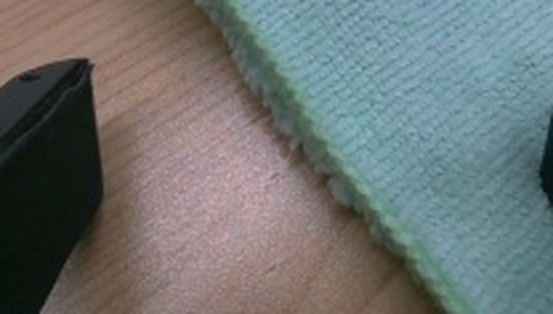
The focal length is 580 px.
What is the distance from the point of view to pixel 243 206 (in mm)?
103

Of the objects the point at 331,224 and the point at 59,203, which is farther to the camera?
the point at 331,224

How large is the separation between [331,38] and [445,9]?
2.2 centimetres

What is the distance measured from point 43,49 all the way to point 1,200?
55 millimetres

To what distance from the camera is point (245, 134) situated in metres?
0.11

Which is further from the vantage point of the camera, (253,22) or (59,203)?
(253,22)

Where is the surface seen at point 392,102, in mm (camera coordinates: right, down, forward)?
(20, -9, 97)

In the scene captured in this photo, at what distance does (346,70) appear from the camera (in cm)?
9.9

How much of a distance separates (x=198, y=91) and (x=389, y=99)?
0.04m

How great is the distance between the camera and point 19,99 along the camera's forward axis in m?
0.08

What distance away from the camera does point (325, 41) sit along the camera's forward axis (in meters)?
0.10

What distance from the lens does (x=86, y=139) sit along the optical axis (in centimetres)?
8.6

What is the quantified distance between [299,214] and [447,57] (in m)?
0.04

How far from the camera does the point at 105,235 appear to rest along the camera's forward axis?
10.1cm

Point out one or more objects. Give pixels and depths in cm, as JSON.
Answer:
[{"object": "hem", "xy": [309, 153], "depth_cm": 9.9}]

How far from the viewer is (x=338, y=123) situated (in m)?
0.10

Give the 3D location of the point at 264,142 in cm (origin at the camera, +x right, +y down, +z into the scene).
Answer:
(-0.2, -0.3, 10.5)

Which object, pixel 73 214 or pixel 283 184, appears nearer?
pixel 73 214
